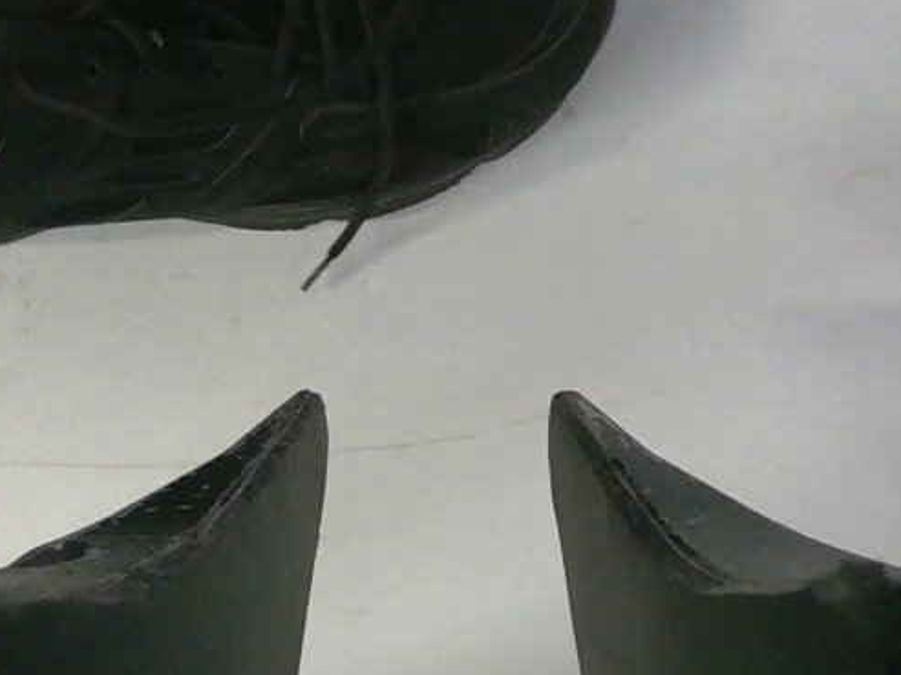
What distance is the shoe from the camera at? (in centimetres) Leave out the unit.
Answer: 20.3
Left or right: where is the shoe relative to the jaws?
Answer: left
